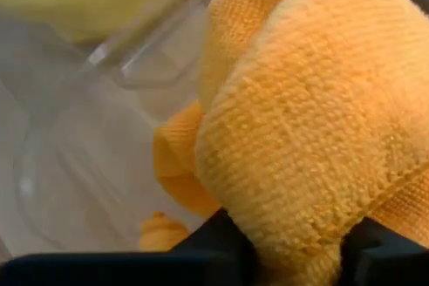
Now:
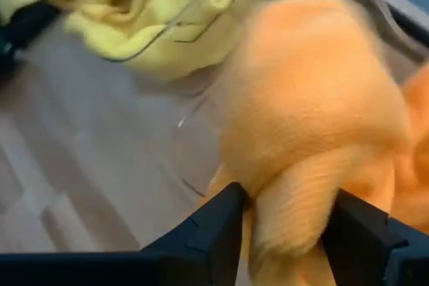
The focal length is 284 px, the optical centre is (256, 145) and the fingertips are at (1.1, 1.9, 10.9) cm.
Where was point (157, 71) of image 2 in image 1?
[44, 15]
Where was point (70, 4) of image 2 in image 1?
out of view
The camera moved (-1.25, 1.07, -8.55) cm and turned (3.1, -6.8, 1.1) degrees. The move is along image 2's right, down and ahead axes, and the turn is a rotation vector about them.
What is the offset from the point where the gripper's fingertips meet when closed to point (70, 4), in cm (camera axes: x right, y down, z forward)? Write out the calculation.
Match in image 1: out of view, so can't triangulate
Depth ≈ 24.5 cm
Right of the camera ≈ -16.3 cm
Down from the camera ≈ -12.3 cm
From the fingertips = (right, down, depth) - fingertips = (-16.3, -12.3, 24.5) - (1.1, 1.9, 10.9) = (-17.4, -14.2, 13.6) cm
Would the fingertips close on that exact spot? no
